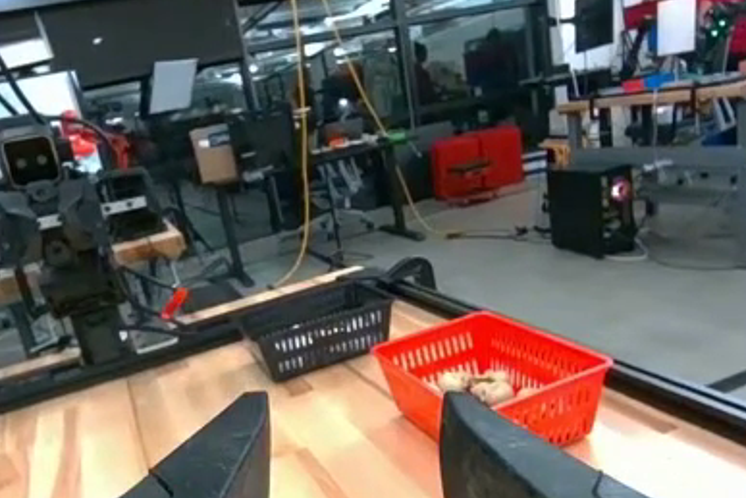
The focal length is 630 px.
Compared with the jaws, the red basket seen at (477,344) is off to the right.
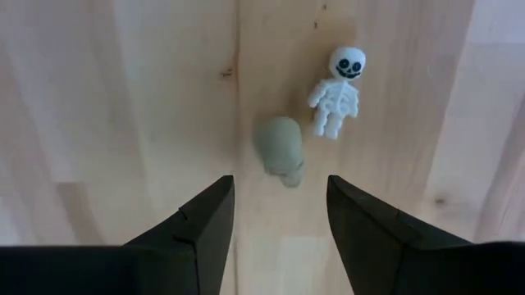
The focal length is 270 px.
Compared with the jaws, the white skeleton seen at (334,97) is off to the right.
